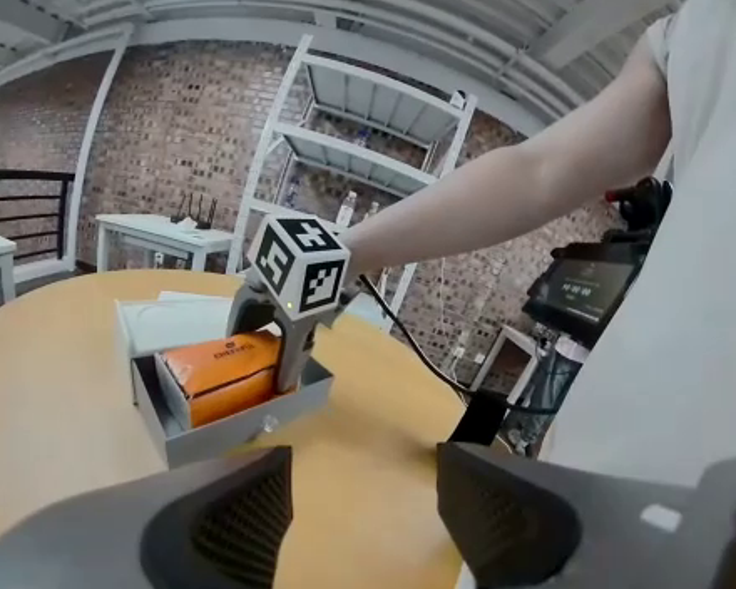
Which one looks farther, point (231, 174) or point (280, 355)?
point (231, 174)

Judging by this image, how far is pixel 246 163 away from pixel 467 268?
2.093 m

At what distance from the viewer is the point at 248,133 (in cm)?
175.3

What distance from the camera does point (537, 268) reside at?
2.366 m

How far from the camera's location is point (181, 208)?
1.810m

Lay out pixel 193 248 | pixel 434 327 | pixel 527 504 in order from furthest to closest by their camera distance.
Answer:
pixel 434 327 → pixel 193 248 → pixel 527 504

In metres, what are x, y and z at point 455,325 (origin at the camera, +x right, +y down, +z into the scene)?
(0.862, 0.292, 2.396)

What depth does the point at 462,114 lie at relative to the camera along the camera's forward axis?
4.265 feet

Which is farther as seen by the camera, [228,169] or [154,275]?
[228,169]

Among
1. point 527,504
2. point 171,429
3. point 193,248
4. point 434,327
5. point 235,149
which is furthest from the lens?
point 434,327

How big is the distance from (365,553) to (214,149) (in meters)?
2.468

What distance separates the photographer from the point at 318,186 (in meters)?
1.938

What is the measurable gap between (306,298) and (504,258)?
2526mm

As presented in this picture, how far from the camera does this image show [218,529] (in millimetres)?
52

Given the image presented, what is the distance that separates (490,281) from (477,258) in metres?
0.276

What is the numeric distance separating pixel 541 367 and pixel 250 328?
7.575 ft

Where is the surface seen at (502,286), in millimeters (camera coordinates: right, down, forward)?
(1335, -97, 2367)

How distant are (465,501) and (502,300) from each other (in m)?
2.654

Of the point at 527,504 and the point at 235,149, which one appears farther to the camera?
the point at 235,149

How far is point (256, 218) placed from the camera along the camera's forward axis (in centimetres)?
191.7

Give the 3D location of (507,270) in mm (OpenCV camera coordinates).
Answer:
(1371, -262, 2336)

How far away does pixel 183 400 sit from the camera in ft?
0.614

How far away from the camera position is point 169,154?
66.61 inches
